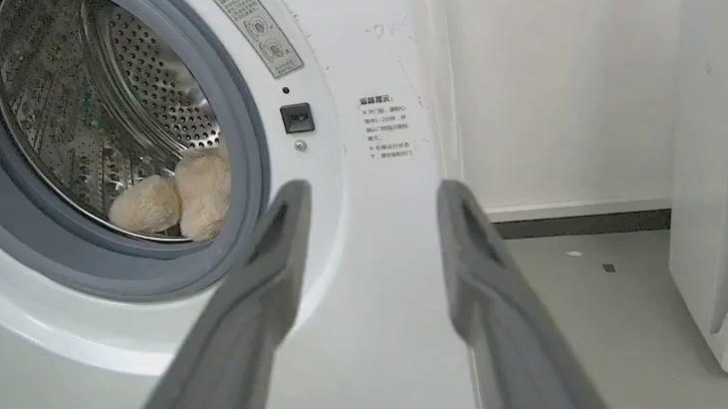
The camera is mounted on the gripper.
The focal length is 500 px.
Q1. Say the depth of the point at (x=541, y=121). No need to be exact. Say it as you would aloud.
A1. eighty-four centimetres

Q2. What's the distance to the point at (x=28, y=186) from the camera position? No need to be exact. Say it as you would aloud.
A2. fifty-four centimetres

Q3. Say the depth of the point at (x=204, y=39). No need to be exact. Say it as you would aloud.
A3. thirty-five centimetres

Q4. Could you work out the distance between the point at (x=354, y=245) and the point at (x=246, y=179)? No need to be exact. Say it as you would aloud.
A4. ten centimetres

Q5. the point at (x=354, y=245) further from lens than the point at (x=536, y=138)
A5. no

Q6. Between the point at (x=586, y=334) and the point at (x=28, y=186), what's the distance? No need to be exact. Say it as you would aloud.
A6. seventy-seven centimetres

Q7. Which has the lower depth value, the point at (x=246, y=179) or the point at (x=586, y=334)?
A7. the point at (x=246, y=179)

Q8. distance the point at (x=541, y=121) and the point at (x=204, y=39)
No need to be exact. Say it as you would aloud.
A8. sixty-five centimetres

